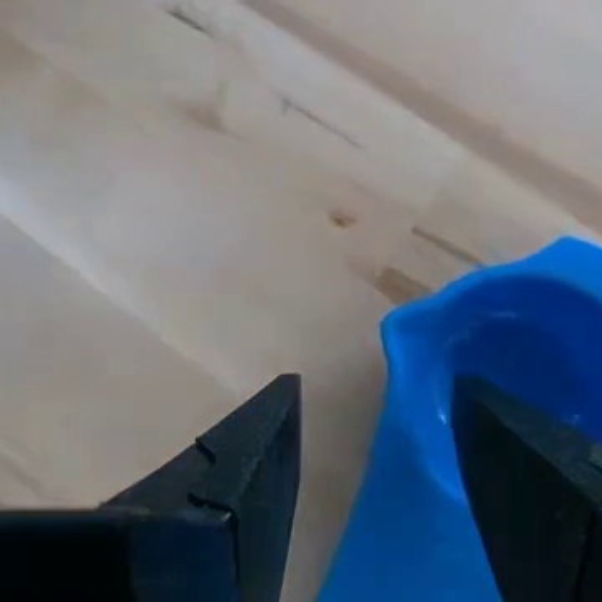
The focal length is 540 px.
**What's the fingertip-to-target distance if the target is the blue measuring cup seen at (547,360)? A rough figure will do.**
5 centimeters

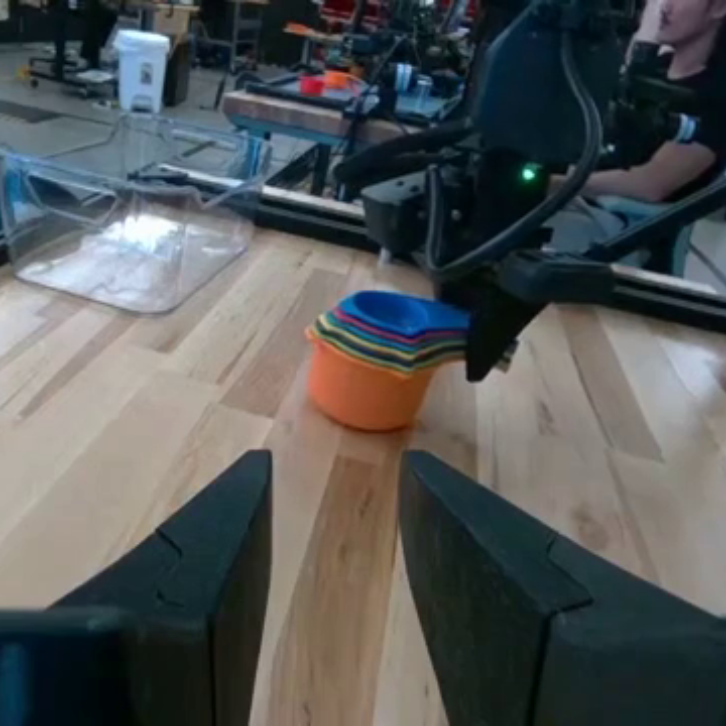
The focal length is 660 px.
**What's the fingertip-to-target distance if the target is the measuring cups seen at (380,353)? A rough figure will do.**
28 centimeters

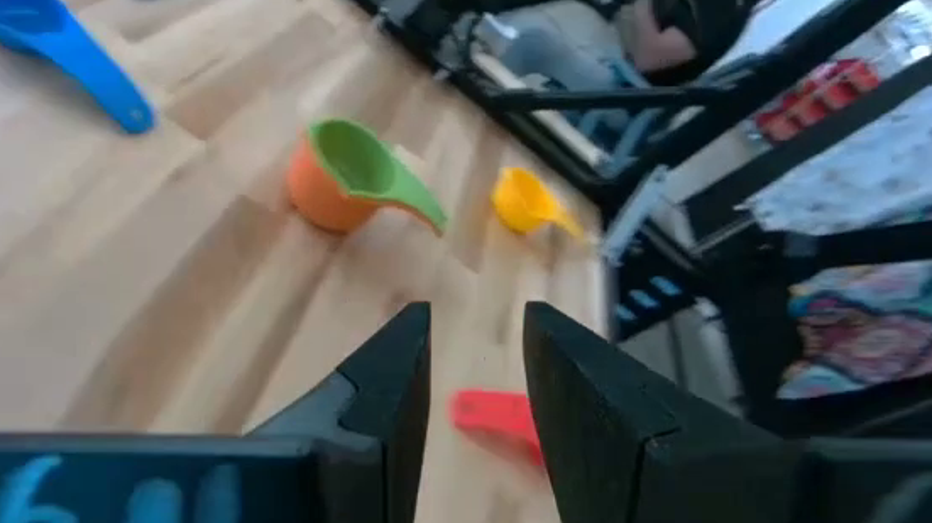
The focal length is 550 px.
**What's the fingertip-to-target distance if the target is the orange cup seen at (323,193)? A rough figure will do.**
33 centimeters

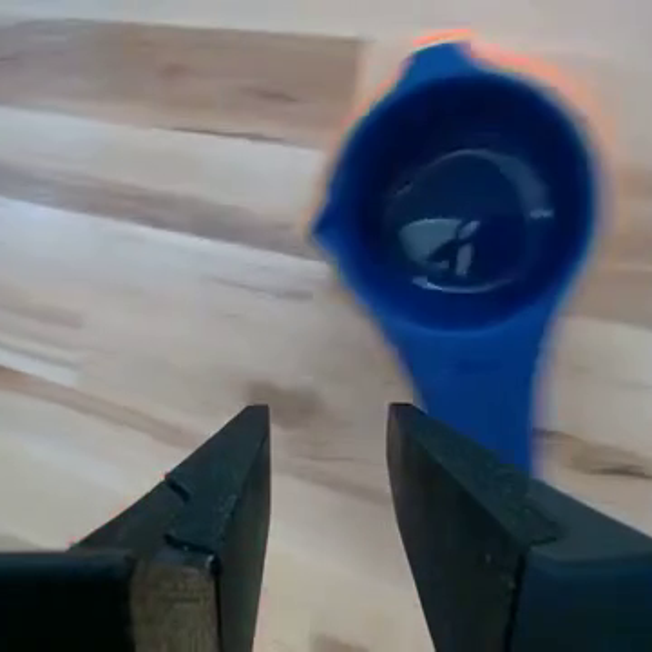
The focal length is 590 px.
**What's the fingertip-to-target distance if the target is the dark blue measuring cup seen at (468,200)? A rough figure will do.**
13 centimeters

